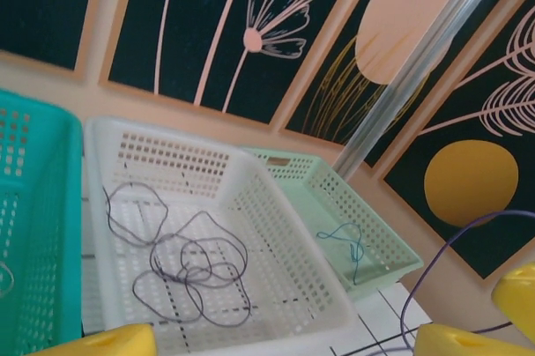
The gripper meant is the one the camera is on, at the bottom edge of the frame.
How far across, left or right, is the teal basket near (40, 134) from the jaws? Reply in plain English.
Just about 28.5 centimeters left.
How far apart are the jaw tips and the white basket near (302, 307)? Reply in plain English.
The white basket near (302, 307) is 35.6 centimeters away.
how far is the teal basket near (40, 134) in front of gripper along the direction its pointing
Reply in plain English.
Approx. 33.3 centimeters.
